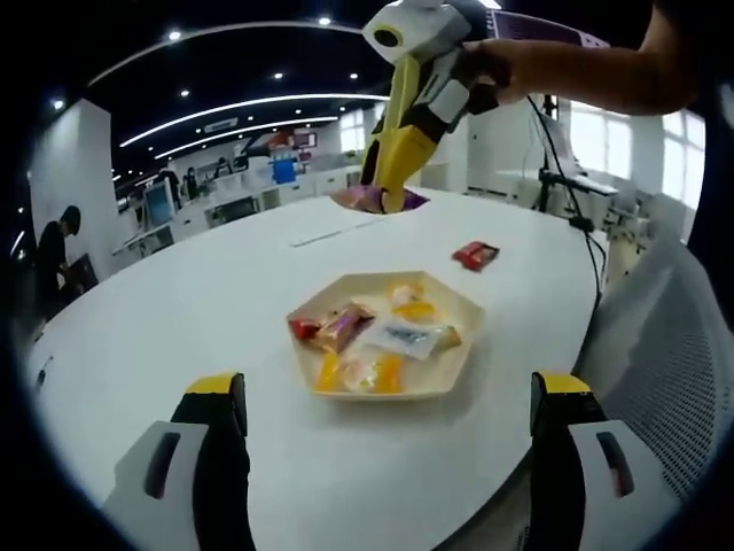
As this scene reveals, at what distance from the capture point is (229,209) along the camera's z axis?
8.998 ft

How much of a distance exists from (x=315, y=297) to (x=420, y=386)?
171 mm

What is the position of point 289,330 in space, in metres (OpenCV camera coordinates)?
(-0.101, 0.062, 0.248)

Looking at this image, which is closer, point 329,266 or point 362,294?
point 362,294

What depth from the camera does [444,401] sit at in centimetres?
19.4

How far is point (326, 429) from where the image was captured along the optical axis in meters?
0.175

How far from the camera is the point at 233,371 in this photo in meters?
0.230

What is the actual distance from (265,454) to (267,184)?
2666mm

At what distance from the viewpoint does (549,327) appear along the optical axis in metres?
0.255

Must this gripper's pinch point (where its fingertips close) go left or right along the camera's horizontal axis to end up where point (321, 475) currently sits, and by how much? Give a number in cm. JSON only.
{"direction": "left", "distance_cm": 4.4}

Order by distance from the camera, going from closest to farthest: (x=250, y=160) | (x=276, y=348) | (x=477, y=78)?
(x=477, y=78) → (x=276, y=348) → (x=250, y=160)

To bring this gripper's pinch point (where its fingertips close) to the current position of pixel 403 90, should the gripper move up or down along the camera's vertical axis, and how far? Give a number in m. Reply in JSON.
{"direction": "up", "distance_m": 0.208}

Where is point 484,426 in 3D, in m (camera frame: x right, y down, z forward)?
(0.088, 0.131, 0.164)

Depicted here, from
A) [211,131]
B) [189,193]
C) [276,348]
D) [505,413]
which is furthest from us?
[211,131]

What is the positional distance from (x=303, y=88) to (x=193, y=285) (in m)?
5.829

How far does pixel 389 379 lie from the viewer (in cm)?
20.1

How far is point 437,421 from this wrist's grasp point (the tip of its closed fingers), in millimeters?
105

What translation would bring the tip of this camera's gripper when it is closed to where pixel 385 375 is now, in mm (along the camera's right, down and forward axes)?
(6, 41, 79)

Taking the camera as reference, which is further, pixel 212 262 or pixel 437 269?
pixel 212 262

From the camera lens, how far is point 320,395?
178 millimetres

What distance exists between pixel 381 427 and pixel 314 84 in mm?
6084

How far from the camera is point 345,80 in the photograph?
13.784 feet

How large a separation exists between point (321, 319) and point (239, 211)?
131.89 inches

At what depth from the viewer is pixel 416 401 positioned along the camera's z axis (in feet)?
0.651

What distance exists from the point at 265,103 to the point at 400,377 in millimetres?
6502

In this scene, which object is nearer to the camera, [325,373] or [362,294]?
[325,373]

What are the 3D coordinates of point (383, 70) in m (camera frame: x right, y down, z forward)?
(0.034, -4.341, 3.841)
